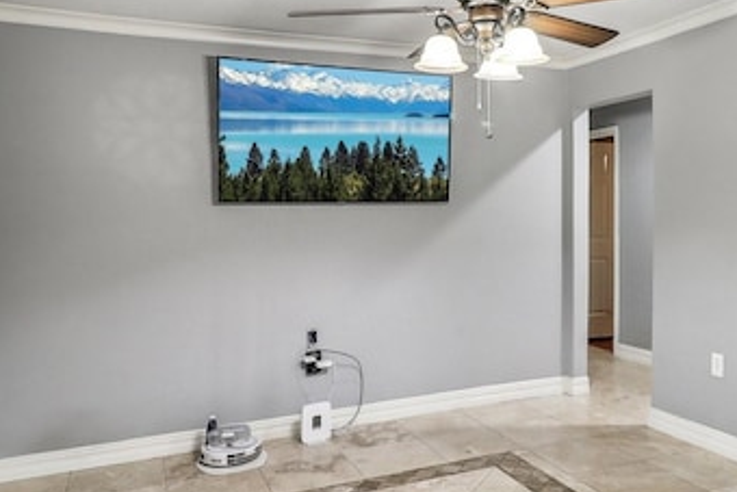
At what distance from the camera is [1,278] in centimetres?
408

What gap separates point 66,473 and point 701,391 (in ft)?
10.9

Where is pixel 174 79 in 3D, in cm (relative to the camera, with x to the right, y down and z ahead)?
(-100, -87, 435)

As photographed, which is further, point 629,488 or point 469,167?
point 469,167

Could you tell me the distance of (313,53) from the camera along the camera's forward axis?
464 cm

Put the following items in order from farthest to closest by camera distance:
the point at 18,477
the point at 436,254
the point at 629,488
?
the point at 436,254, the point at 18,477, the point at 629,488

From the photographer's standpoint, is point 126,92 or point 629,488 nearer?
point 629,488

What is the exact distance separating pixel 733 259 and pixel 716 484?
1.14m

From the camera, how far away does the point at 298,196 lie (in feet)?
14.8

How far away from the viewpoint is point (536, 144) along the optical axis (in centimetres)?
510

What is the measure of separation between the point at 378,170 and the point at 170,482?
2.04m

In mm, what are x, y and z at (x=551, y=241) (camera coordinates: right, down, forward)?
(1252, -30, 5172)

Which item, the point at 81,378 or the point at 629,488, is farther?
the point at 81,378

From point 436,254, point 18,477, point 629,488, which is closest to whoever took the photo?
point 629,488

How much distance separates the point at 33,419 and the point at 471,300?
253 cm

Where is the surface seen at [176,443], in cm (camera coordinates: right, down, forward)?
(-102, 108, 434)

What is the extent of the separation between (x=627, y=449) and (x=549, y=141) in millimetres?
2145

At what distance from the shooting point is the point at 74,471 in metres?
4.14

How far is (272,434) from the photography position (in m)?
4.51

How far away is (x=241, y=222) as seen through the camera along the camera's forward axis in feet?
14.7

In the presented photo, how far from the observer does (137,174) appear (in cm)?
429

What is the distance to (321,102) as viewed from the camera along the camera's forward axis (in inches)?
178

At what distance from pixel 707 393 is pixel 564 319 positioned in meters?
1.40
